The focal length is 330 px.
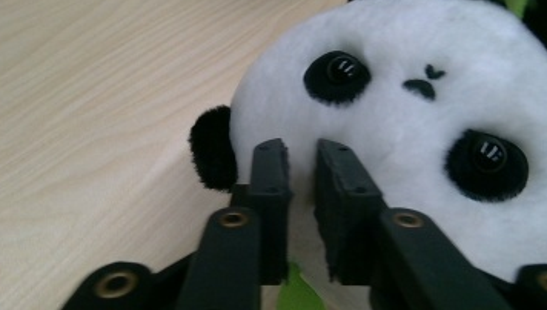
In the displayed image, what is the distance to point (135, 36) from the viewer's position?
0.237 metres

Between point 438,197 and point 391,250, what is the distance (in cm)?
3.5

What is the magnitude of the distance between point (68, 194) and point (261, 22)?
182 mm

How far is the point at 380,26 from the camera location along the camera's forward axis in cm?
11.8

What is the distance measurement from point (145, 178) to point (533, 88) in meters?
0.175

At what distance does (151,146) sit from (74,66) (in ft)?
0.270

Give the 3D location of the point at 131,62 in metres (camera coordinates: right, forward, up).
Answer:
(-0.096, 0.224, 0.063)

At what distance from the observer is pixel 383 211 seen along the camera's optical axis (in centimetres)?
7.3

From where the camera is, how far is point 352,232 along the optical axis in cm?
7.5

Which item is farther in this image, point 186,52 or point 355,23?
point 186,52

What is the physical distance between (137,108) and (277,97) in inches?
4.87

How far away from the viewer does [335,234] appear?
0.260ft

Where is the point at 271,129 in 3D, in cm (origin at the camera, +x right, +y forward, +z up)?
(-0.1, 11.4, 0.9)

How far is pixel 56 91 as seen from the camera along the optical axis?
8.02 inches

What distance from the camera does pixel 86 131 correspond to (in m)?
0.193

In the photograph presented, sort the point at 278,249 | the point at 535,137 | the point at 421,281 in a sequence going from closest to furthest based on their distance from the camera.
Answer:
the point at 421,281 < the point at 278,249 < the point at 535,137

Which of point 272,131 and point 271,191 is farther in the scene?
point 272,131

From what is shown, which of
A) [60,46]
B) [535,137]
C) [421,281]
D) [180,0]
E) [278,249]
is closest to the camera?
[421,281]

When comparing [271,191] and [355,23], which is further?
[355,23]

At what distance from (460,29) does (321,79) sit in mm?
49

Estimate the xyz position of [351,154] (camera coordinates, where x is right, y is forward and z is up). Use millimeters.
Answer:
(22, 93, 0)

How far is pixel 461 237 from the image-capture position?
88 mm

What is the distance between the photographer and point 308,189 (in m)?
0.104
